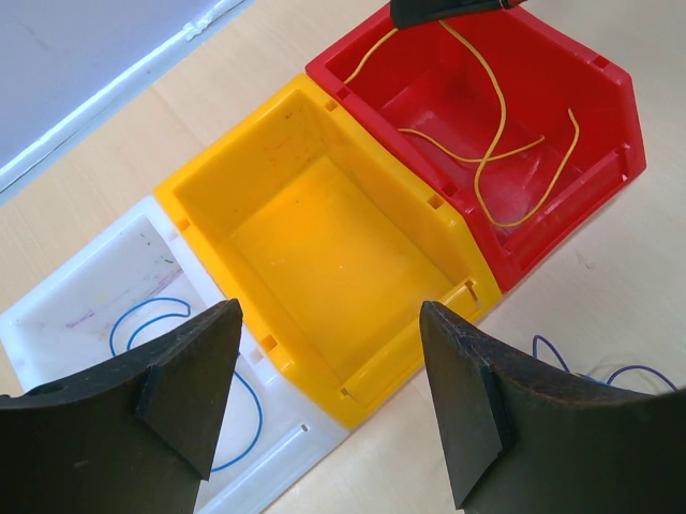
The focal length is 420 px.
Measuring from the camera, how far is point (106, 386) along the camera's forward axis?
75mm

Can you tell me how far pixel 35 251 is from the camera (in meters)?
0.35

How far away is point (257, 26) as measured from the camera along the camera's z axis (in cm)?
37.9

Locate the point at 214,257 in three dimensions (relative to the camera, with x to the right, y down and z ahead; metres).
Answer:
(-0.071, -0.003, 0.228)

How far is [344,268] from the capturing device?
0.974 ft

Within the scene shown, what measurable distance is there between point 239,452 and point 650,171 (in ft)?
1.09

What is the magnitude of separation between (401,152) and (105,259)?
0.650ft

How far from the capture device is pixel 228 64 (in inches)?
14.65

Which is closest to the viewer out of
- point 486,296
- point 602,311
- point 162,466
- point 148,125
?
point 162,466

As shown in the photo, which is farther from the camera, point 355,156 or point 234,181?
point 234,181

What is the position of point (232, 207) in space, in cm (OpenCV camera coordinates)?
(-8.3, -4.1, 30.7)

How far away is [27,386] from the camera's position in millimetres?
232

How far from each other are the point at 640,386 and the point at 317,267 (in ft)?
0.70

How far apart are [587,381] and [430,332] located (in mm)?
58

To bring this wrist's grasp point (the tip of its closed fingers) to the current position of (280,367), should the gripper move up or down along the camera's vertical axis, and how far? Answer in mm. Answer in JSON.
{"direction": "down", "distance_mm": 35}

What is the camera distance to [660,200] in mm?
275

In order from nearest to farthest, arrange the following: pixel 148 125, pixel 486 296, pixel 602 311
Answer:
1. pixel 486 296
2. pixel 602 311
3. pixel 148 125

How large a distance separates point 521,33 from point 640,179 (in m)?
0.13

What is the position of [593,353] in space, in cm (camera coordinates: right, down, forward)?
(15.3, 5.6, 25.7)

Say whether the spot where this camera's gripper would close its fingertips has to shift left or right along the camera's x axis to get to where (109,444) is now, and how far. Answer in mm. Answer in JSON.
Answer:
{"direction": "left", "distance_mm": 33}

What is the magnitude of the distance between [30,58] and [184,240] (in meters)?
0.25

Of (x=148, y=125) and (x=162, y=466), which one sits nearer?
(x=162, y=466)

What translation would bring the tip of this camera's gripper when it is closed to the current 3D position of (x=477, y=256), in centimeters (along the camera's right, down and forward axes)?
(7.7, -2.0, 7.6)

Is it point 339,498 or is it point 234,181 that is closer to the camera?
point 339,498

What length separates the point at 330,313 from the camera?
0.29 meters

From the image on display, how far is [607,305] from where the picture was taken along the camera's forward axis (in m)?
0.26

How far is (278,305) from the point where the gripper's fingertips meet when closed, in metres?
0.14
